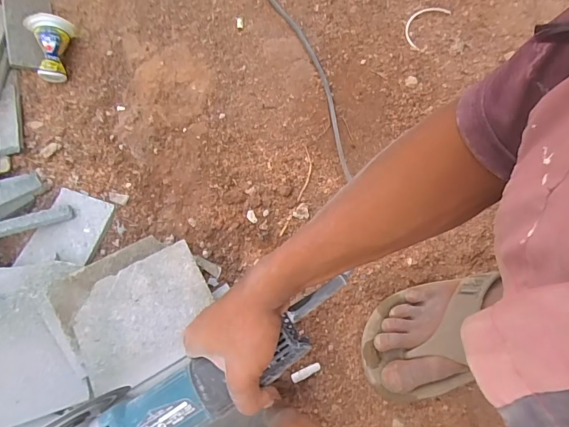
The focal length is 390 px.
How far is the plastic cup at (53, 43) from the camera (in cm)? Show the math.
Edges: (42, 12), (62, 83)
Real size ≈ 12.0 cm
Size in pixels = √((62 - 42)² + (83 - 12)²) = 74 px
Depth = focal length · real size / size in pixels = 390 · 12.0 / 74 = 63.2 cm
